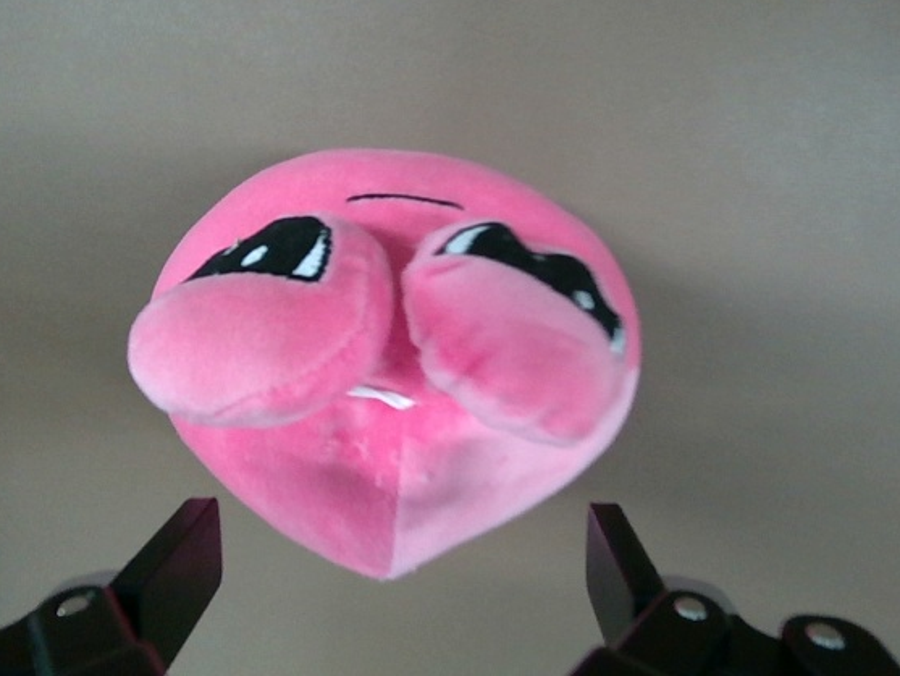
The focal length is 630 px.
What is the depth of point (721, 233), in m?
0.301
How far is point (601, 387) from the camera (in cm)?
13.1
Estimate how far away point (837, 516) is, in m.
0.337
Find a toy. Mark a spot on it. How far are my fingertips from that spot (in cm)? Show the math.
Where the fingertips would meet: at (410, 518), depth ~ 16.4 cm
Toy: at (356, 340), depth ~ 12.7 cm
Ahead = object depth - fingertip depth = 12.7 - 16.4 = -3.7 cm
Right of the fingertips ~ -0.8 cm
Down from the fingertips ~ -5.0 cm
Total distance = sqrt(ahead**2 + right**2 + down**2) = sqrt((-3.7)**2 + (-0.8)**2 + (-5.0)**2) = 6.3 cm
